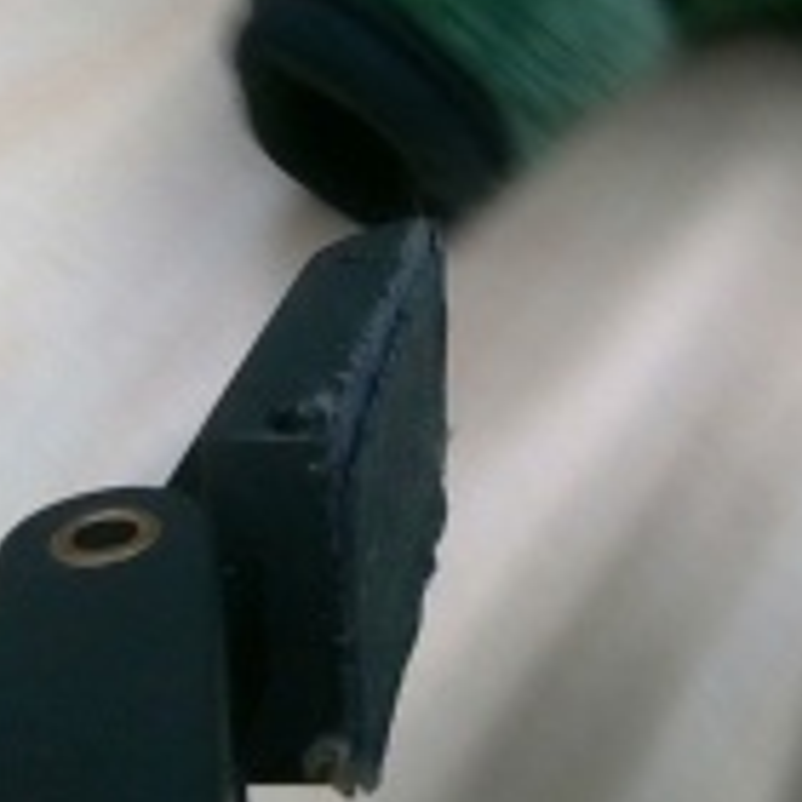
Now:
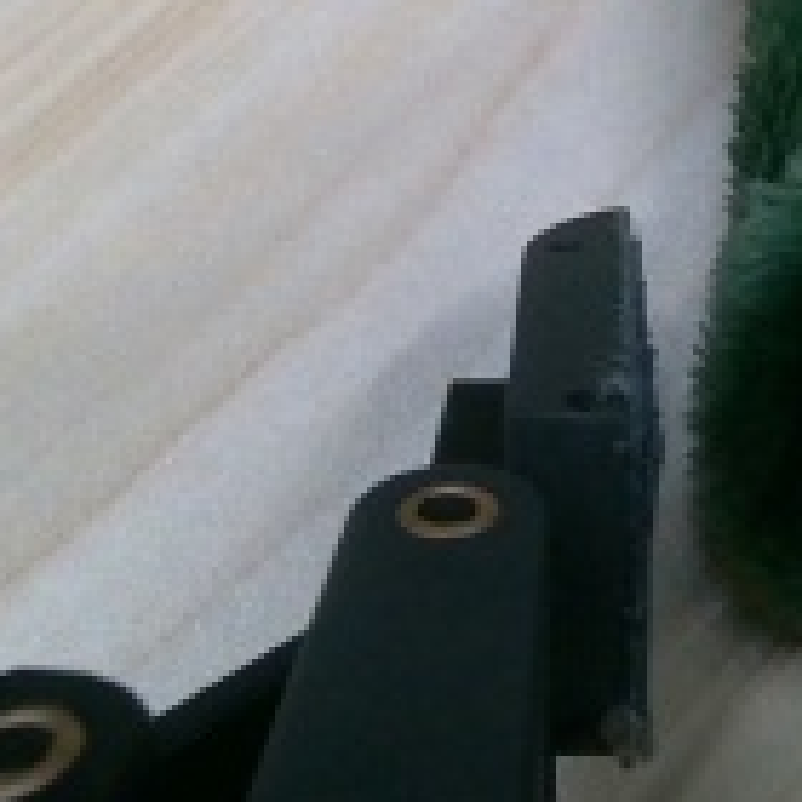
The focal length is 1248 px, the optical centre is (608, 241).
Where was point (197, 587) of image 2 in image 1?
out of view
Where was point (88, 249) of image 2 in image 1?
out of view
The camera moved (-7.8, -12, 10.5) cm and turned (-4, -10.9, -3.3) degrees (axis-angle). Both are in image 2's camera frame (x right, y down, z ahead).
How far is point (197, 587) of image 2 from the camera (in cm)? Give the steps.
Same point in image 1: out of view, so can't triangulate
Depth ≈ 10.9 cm
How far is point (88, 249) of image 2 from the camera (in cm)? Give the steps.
Same point in image 1: out of view, so can't triangulate
Depth ≈ 12.5 cm
